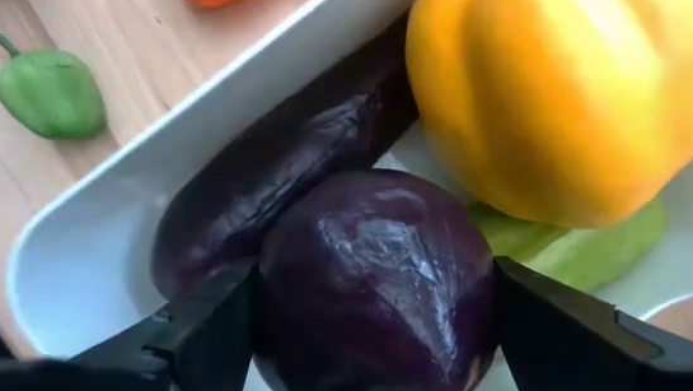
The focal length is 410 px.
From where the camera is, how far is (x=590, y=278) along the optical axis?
0.142 meters

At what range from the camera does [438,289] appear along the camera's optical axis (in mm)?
86

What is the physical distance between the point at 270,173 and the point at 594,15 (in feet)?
0.313

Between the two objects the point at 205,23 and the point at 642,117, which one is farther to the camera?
the point at 205,23

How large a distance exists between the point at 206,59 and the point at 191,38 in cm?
1.0

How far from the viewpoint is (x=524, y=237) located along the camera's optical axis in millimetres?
134

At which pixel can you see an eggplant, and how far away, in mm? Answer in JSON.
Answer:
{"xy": [261, 168], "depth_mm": 135}

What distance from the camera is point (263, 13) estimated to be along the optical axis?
171mm

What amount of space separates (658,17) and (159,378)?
116mm

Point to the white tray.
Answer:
[104, 213]

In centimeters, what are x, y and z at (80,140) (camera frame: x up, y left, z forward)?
(2.3, 11.2, 17.2)

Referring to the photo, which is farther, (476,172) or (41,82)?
(41,82)

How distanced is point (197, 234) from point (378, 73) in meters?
0.080

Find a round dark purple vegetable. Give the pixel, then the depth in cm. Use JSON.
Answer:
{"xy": [375, 294], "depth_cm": 8.4}

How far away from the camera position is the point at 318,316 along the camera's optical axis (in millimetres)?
87

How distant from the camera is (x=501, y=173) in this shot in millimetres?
115

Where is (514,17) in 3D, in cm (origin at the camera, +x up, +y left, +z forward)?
(4.0, -3.7, 9.3)

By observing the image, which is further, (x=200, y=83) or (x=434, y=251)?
(x=200, y=83)

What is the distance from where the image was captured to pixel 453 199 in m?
0.102

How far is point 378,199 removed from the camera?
9.4 cm
